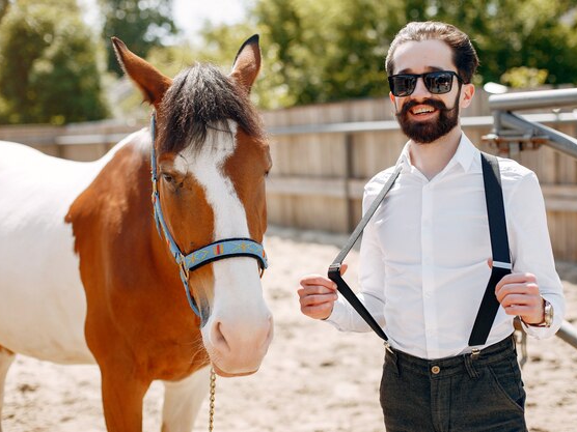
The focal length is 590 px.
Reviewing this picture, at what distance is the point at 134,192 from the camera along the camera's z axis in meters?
2.33

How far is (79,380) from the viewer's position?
4136 millimetres

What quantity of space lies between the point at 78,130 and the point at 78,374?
37.2 ft

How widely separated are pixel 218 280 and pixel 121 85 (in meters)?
41.6

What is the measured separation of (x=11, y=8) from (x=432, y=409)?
73.8 ft

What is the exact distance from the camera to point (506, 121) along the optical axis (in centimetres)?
257

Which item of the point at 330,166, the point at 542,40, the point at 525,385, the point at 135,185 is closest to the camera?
the point at 135,185

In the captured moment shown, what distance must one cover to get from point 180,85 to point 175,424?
5.02ft

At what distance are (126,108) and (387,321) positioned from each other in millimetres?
23374

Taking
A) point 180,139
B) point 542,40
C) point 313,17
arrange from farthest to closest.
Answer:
point 313,17 → point 542,40 → point 180,139

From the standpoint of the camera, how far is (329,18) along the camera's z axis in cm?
1195

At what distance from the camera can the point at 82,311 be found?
2.43 metres

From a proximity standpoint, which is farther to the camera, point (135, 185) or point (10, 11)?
point (10, 11)

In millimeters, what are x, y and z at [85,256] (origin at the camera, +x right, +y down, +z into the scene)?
(-831, 166, 2443)

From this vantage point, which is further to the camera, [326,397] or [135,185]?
[326,397]

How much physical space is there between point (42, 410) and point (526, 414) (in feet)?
9.28

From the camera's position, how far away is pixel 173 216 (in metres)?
1.80

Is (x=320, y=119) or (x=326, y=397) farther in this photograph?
(x=320, y=119)

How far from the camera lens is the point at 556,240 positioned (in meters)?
6.08

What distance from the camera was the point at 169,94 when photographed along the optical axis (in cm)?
188

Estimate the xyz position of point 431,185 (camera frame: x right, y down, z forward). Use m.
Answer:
(0.41, -0.09, 1.71)

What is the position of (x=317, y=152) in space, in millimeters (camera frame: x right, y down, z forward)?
(427, -947, 8853)

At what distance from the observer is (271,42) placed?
1746 cm
